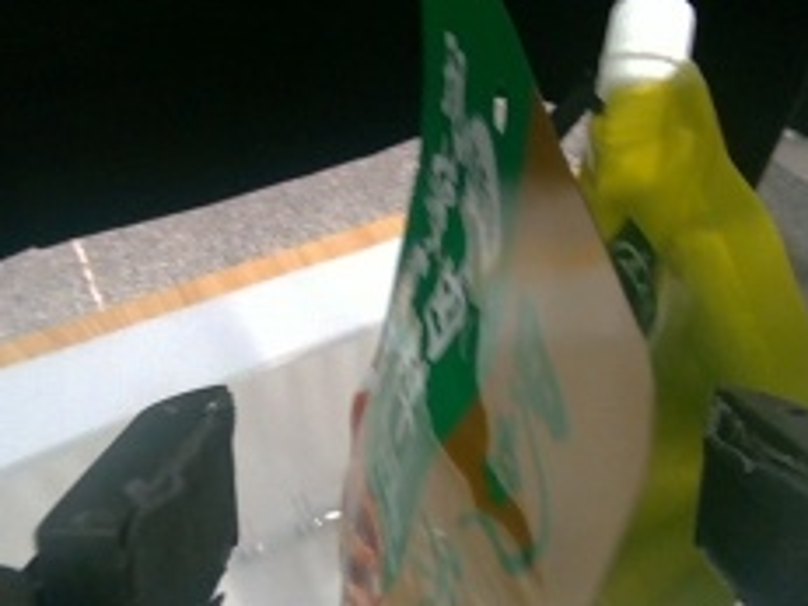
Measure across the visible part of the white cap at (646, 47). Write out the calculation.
Physical size ≈ 2.0 cm
Edges: (606, 41), (692, 55)
Size in pixels = √((692 - 606)² + (55 - 41)²) = 87 px
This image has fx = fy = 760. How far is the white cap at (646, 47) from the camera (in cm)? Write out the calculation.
Depth = focal length · physical size / size in pixels = 760 · 2.0 / 87 = 17.5 cm
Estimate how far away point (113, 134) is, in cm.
116.5
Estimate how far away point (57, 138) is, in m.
1.122
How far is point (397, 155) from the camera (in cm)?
160.6
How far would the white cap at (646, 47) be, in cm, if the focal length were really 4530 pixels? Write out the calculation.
Depth = focal length · physical size / size in pixels = 4530 · 2.0 / 87 = 104.1 cm
